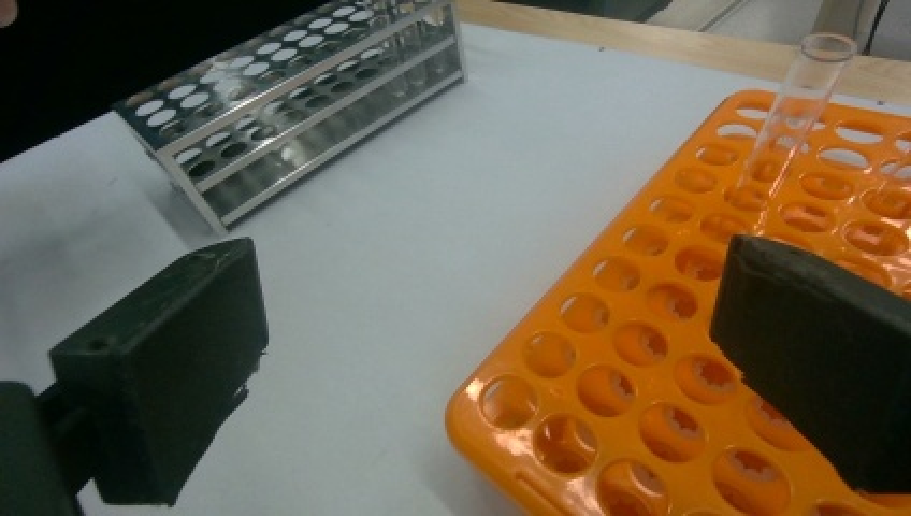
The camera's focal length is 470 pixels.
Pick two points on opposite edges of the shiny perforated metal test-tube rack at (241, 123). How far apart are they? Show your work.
Real span: about 10.8 cm
Opposite edges: (268, 34), (343, 149)
Span in pixels = sqrt((343 - 268)^2 + (149 - 34)^2) = 137 px
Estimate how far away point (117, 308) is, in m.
0.066
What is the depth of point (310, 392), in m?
0.228
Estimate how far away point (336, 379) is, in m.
0.230
